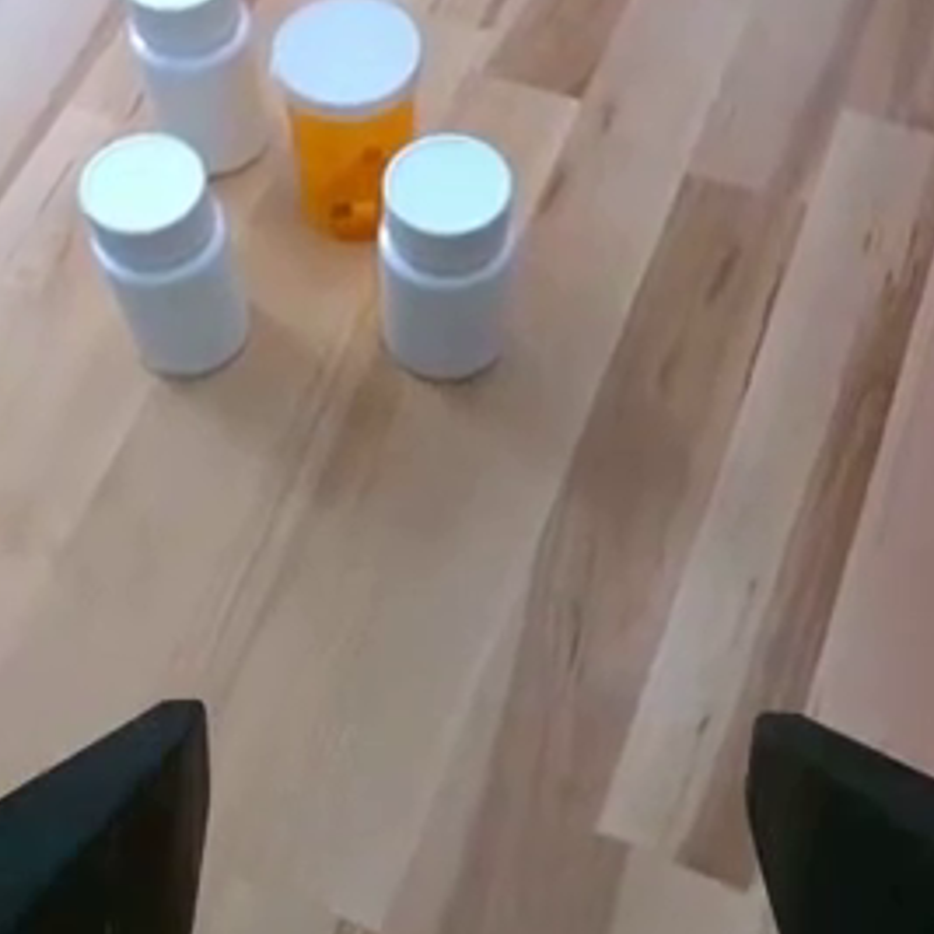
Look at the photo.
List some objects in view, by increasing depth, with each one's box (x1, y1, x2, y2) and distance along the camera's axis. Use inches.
- white pill bottle: [378, 133, 518, 381]; 12.1 in
- white pill bottle: [77, 133, 252, 378]; 12.2 in

